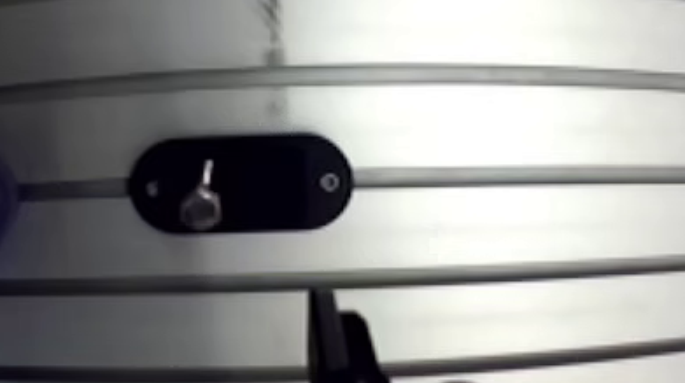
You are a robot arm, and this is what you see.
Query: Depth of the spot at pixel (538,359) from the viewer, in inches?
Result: 13.9
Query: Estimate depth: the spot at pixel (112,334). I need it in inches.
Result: 12.8
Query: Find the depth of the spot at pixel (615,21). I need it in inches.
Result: 12.7
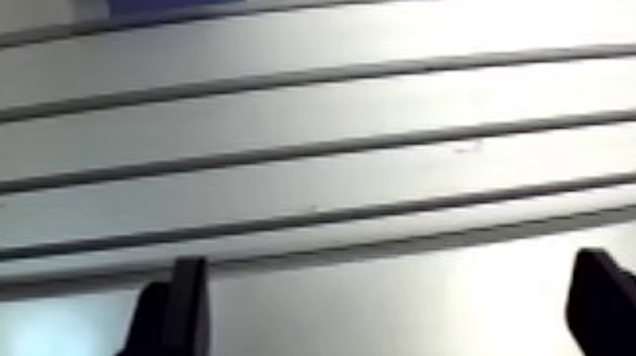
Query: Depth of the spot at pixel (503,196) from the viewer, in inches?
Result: 21.3
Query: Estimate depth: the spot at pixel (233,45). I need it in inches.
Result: 18.6
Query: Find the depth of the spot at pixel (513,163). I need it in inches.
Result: 20.8
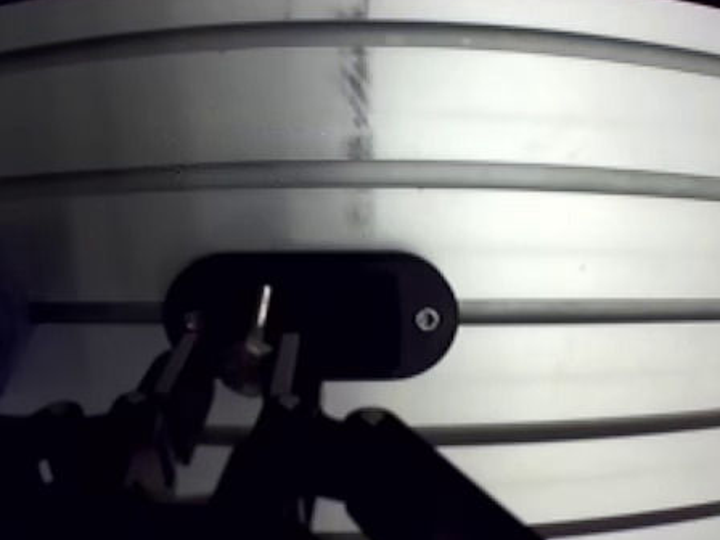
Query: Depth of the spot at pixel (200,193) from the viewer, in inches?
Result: 8.4
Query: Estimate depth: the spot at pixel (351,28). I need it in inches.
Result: 8.1
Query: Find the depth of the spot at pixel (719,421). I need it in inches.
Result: 9.4
